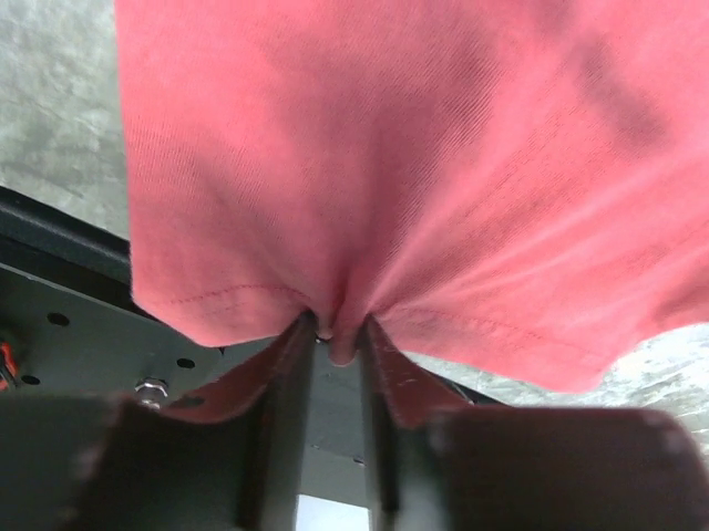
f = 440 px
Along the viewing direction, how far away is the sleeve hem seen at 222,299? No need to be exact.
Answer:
Roughly 13 cm.
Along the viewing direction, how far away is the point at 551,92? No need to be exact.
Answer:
Roughly 10 cm.
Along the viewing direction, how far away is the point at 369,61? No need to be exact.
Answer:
Roughly 9 cm.
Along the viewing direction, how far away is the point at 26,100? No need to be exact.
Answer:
Roughly 10 cm.
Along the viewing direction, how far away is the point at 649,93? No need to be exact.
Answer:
Roughly 10 cm.
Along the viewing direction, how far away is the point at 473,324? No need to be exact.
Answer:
Roughly 15 cm.
